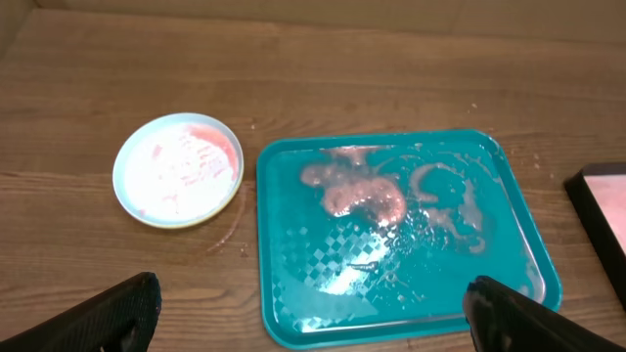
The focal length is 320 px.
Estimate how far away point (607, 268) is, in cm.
45.9
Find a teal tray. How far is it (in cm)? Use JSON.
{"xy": [364, 282], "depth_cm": 43.2}
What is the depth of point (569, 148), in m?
0.566
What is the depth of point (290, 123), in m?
0.549
